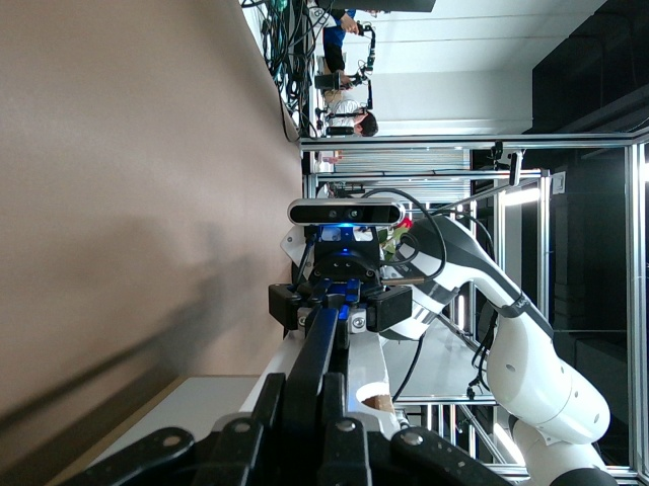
Query: Do you have the bar in sight? Return a boolean.
Result: true
